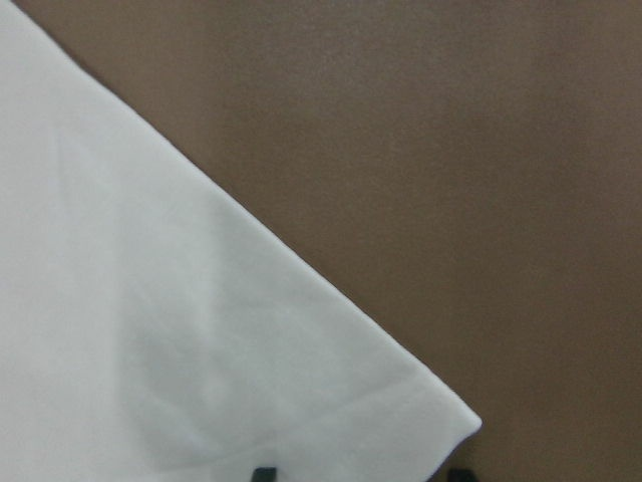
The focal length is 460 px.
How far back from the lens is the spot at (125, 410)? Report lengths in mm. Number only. 146
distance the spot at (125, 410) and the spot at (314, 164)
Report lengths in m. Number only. 0.097
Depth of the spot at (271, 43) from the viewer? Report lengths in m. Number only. 0.141
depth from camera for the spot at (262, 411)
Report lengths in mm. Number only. 145
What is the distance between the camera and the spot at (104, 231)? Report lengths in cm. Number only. 14.4
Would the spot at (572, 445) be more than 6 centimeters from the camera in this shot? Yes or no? yes
